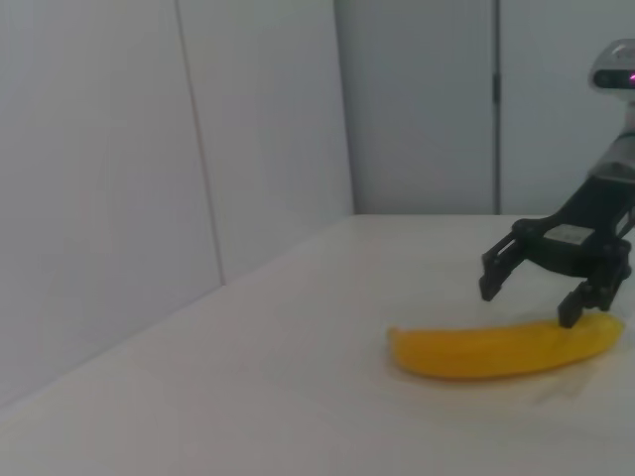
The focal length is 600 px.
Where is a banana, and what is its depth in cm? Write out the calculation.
Pixel: (496, 350)
Edges: (391, 357), (617, 340)
Apparent size = √((617 - 391)² + (357 - 340)²) = 227 px
Physical size ≈ 17.7 cm
Depth = focal length × physical size / apparent size = 600 × 17.7 / 227 = 46.8 cm
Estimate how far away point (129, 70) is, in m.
0.612
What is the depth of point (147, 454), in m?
0.419
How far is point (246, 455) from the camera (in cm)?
40.2
